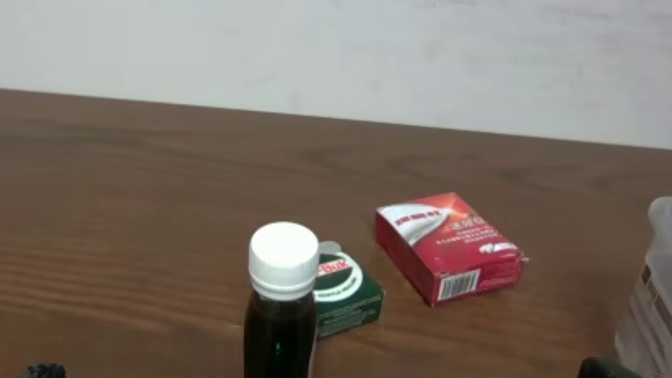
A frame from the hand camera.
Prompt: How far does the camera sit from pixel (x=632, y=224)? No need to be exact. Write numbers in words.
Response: forty-seven centimetres

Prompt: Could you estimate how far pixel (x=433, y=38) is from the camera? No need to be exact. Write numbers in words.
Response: fifty-six centimetres

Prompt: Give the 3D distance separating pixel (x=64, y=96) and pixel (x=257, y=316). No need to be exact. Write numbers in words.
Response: fifty-one centimetres

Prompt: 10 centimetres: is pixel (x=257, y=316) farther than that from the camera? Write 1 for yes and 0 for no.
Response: 1

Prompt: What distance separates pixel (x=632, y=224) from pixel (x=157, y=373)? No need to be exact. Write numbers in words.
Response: forty-one centimetres

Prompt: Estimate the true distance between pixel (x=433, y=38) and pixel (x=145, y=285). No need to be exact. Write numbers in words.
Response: thirty-nine centimetres

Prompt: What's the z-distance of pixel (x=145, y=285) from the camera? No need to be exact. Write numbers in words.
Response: thirty-five centimetres

